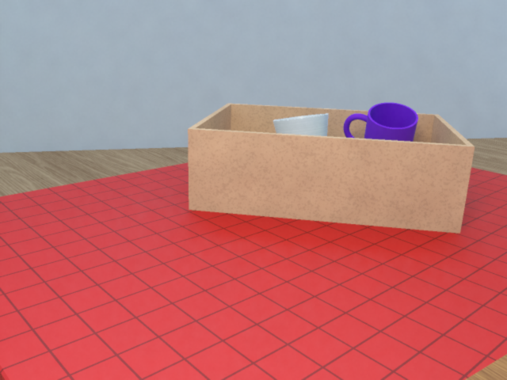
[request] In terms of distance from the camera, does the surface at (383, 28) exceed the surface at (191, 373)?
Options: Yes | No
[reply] Yes
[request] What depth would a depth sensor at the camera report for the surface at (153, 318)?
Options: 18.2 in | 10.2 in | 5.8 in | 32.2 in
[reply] 18.2 in
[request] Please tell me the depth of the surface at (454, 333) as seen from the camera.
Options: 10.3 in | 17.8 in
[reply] 17.8 in
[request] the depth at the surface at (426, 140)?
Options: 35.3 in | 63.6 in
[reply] 35.3 in
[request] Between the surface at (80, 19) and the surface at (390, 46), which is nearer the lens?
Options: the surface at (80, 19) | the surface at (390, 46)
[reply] the surface at (80, 19)
